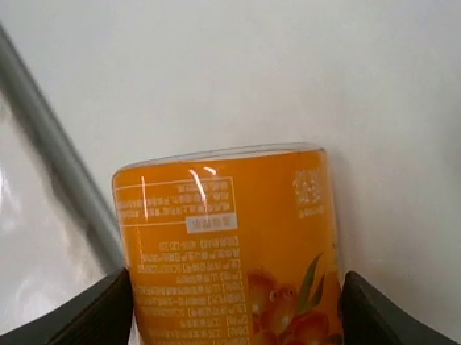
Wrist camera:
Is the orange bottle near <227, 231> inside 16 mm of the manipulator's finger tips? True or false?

false

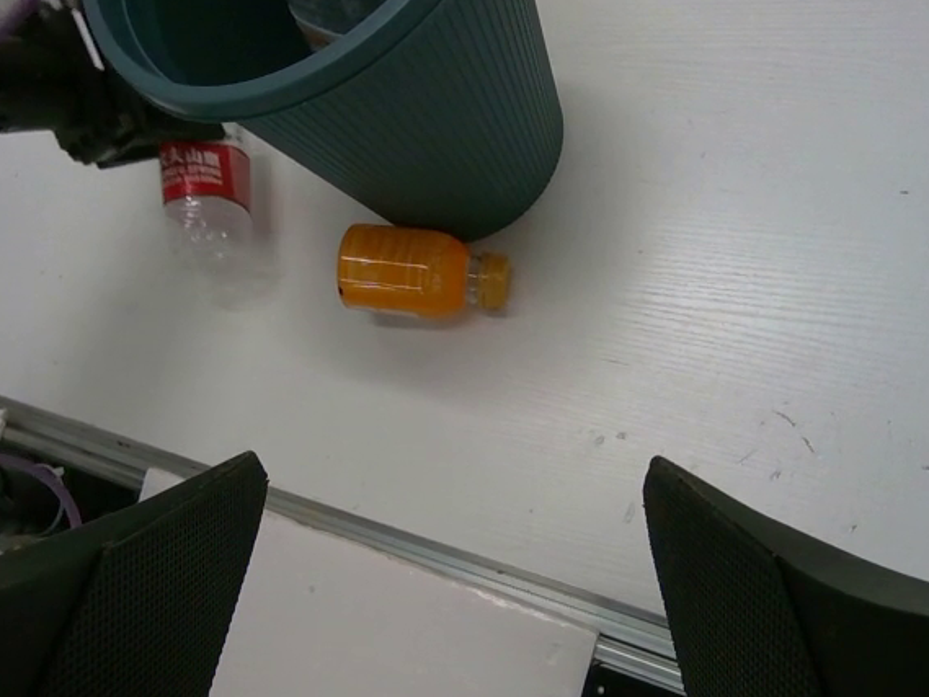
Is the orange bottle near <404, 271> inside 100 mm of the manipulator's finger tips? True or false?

false

